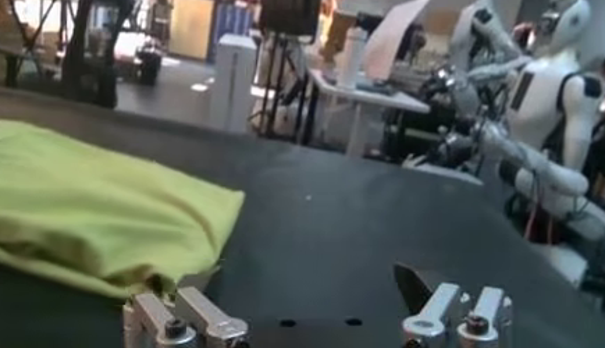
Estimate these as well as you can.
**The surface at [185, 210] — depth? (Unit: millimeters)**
383 millimeters

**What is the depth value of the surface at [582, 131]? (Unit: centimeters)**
171.6 centimeters

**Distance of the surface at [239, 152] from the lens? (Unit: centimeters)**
65.8 centimeters

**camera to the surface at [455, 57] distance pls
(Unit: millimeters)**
2905 millimeters

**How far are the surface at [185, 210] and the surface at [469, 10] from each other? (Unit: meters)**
2.865 meters

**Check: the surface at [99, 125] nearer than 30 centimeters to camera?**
no

